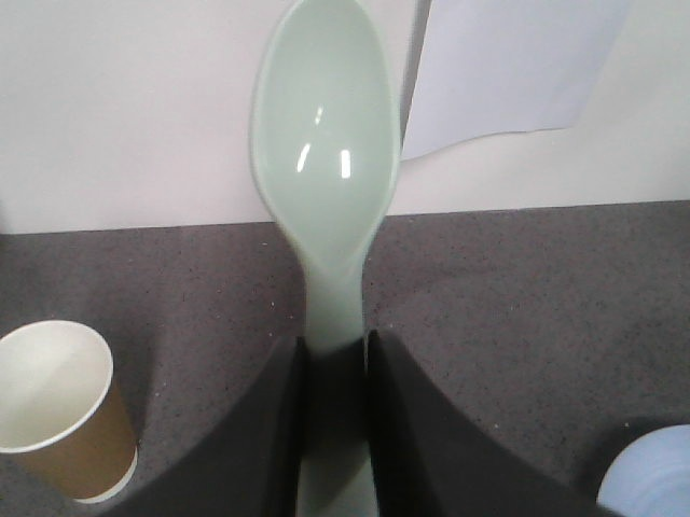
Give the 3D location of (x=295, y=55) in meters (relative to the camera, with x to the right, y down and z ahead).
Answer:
(-0.009, -0.044, 0.128)

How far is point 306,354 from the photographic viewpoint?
0.355 ft

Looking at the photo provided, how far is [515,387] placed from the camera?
48.2 cm

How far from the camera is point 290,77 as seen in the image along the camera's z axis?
0.128 m

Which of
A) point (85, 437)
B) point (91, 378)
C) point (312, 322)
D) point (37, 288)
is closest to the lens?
point (312, 322)

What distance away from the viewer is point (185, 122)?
530 mm

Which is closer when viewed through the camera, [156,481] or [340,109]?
[156,481]

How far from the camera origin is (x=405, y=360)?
10.1 cm

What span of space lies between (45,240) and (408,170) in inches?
16.29

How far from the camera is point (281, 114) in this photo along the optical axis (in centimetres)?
12.7

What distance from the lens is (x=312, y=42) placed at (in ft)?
0.420

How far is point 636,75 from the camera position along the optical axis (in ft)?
1.729

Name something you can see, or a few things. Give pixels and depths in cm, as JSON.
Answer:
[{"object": "cup", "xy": [59, 414], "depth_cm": 38.4}, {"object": "spoon", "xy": [325, 162], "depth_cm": 12.9}]

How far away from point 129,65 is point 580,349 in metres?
0.494

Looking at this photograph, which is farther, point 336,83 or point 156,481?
point 336,83

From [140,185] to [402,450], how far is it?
1.838ft

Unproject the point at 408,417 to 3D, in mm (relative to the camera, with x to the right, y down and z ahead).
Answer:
(11, 27, 82)

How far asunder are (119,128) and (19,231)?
198 millimetres
